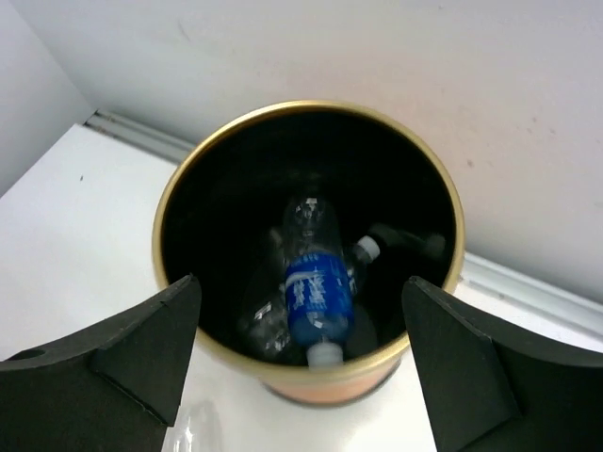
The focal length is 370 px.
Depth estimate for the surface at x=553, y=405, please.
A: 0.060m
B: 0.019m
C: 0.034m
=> A
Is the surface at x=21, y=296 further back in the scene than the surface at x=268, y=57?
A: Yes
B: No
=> A
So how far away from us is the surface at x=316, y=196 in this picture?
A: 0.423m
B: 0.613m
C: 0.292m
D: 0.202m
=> A
